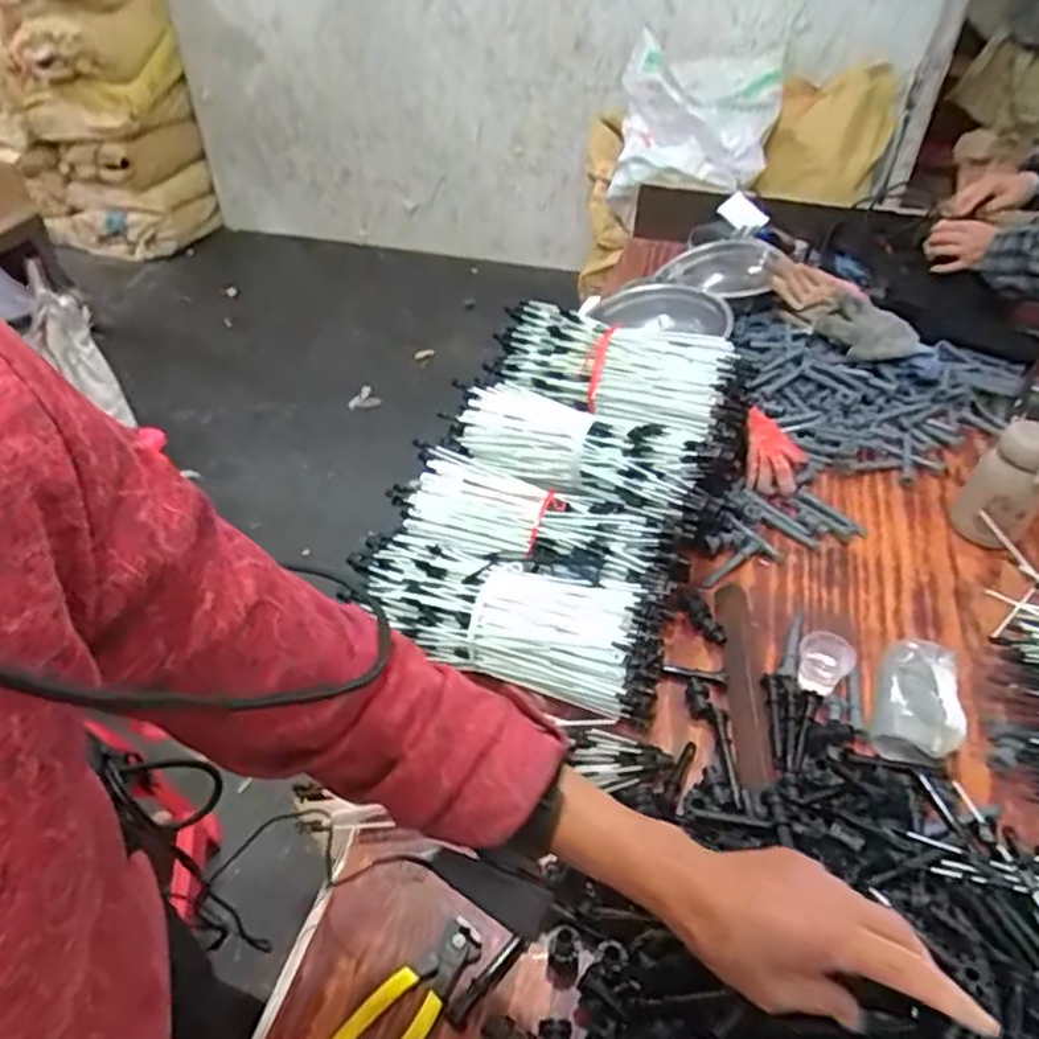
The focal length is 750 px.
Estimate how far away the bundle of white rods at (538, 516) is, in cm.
79.8
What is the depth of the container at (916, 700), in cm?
70.3
